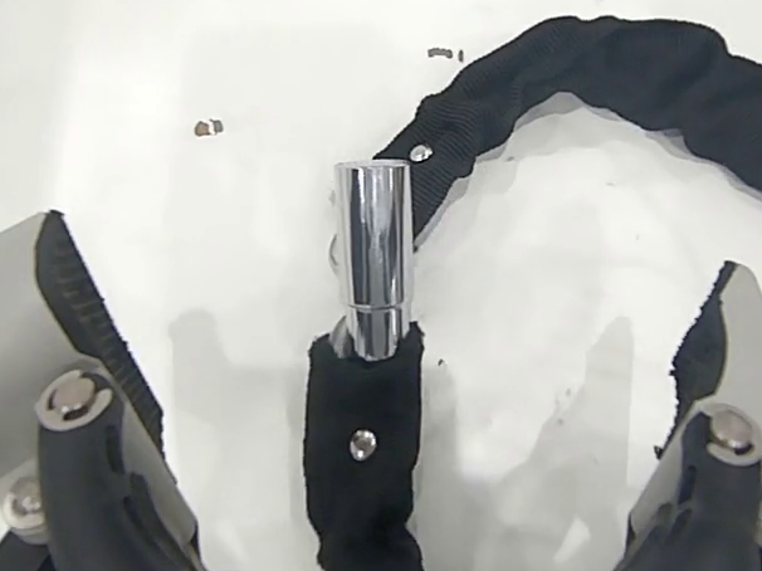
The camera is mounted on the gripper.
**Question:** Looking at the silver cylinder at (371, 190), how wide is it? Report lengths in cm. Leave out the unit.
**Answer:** 1.7

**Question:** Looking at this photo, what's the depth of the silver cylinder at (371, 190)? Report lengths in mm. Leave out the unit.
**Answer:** 136

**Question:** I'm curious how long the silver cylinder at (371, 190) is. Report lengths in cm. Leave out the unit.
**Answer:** 4.6

